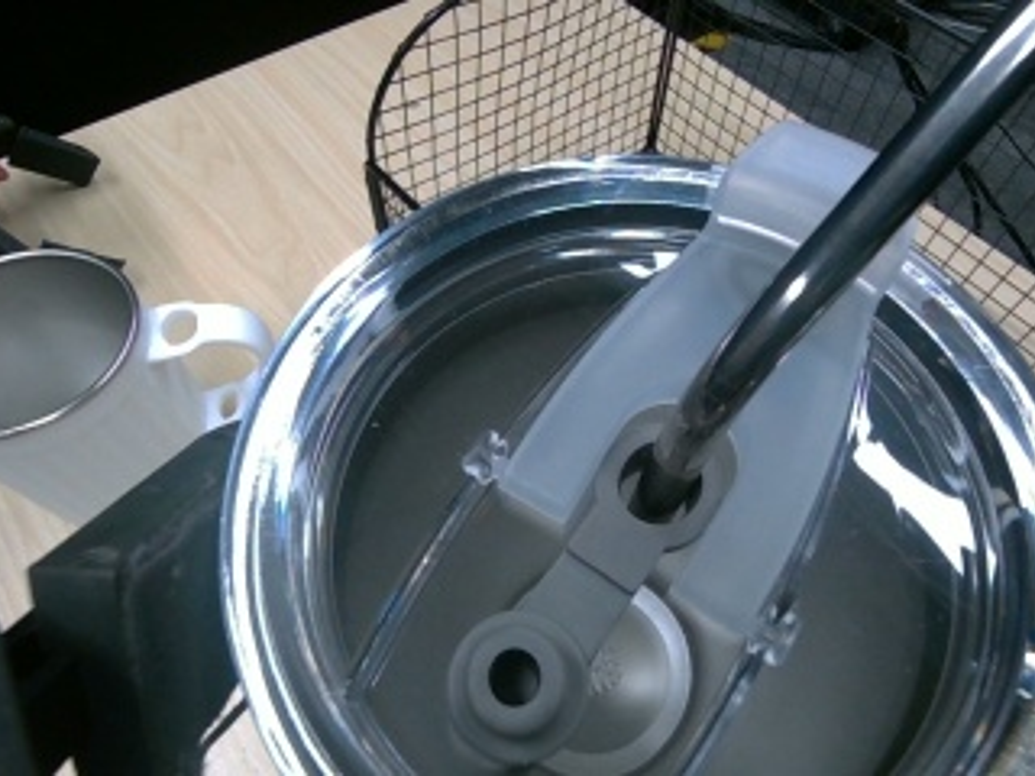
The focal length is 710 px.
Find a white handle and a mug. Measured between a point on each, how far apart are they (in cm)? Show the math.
White handle: pixel (189, 324), depth ≈ 28.6 cm
Mug: pixel (37, 379), depth ≈ 29.2 cm
Offset across the image ≈ 7.1 cm
Depth offset = 29.2 - 28.6 = 0.6 cm
Straight-line distance = sqrt(offset across the image^2 + depth offset^2) = sqrt(7.1^2 + 0.6^2) = 7.1 cm
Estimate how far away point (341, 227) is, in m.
0.43
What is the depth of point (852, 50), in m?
1.61
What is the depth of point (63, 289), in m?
0.28
